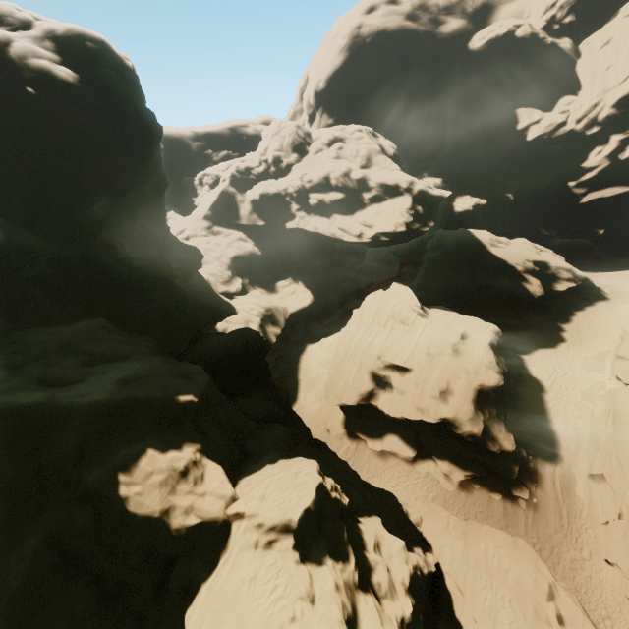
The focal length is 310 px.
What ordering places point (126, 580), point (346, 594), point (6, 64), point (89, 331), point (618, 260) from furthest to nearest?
point (618, 260) > point (6, 64) > point (89, 331) > point (126, 580) > point (346, 594)

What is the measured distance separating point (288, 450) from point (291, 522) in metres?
6.36

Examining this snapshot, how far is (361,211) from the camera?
140 ft

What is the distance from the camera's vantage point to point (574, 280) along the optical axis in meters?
41.9

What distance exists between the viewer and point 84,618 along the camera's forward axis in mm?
11148

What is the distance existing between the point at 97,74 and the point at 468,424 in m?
38.6

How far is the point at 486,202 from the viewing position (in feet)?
210

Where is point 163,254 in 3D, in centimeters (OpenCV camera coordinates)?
(-1306, -523, 2722)

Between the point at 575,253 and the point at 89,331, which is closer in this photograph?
the point at 89,331

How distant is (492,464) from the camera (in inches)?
933

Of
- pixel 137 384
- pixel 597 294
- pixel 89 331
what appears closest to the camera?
pixel 137 384

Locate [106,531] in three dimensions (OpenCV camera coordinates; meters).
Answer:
(-8.20, 8.55, 12.41)

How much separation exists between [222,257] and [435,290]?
31534 millimetres

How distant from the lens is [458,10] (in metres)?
72.4

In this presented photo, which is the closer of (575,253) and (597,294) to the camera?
(597,294)

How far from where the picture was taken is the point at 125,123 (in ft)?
79.6

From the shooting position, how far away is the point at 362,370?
94.7ft

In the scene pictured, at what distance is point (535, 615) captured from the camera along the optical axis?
13.9 m

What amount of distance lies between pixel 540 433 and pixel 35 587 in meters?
32.4

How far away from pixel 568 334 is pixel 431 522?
97.8ft

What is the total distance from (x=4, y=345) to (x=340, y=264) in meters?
38.0

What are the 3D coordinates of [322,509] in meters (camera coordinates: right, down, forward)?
(0.35, 8.28, 13.35)

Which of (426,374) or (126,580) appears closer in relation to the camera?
(126,580)
